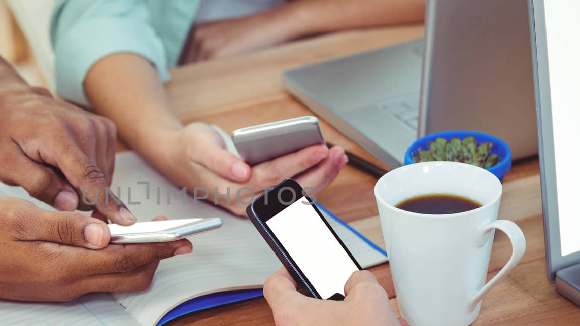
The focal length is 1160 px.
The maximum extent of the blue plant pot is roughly 75 mm.
